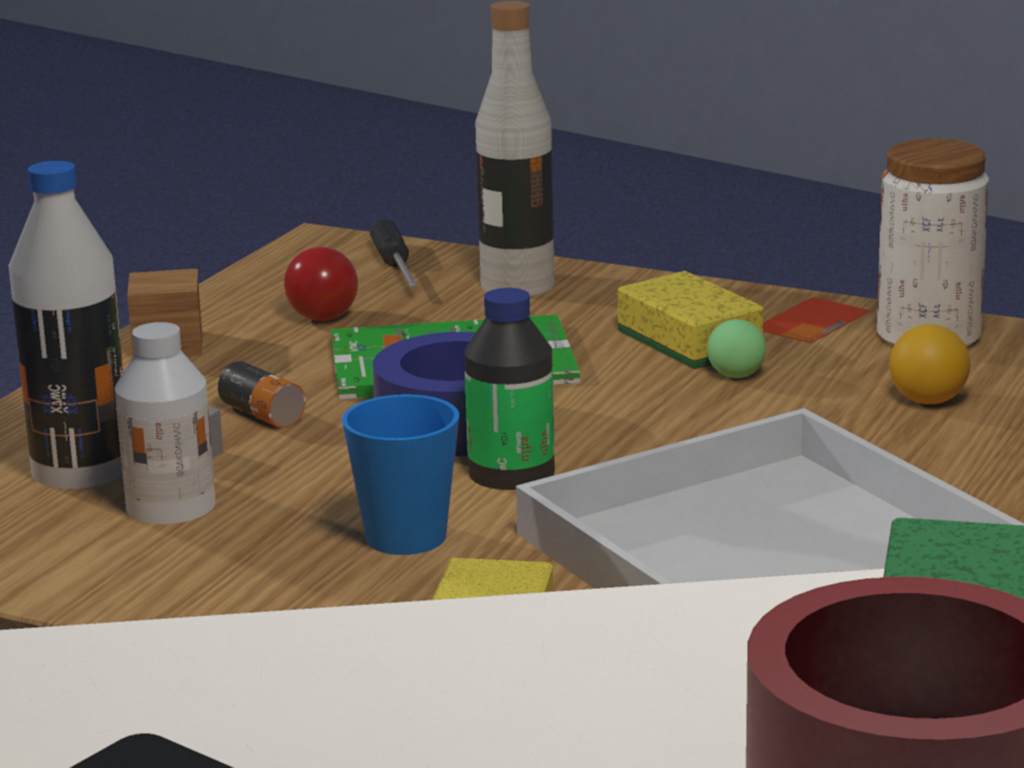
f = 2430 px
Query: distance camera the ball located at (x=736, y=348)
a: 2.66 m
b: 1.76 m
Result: b
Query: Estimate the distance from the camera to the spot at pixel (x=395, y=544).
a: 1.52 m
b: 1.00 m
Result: a
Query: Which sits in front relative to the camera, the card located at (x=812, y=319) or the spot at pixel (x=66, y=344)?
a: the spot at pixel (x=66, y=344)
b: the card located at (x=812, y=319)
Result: a
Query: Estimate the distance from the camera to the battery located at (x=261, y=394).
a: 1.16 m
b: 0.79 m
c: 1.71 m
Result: c
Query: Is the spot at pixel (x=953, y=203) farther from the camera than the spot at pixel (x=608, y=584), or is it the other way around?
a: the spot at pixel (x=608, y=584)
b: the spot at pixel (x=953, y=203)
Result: b
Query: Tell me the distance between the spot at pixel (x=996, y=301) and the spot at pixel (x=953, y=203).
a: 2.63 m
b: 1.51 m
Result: a
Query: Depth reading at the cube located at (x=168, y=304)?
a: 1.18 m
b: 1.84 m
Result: b
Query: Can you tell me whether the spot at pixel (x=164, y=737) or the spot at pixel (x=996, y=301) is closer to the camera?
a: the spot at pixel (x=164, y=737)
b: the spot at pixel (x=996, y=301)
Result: a
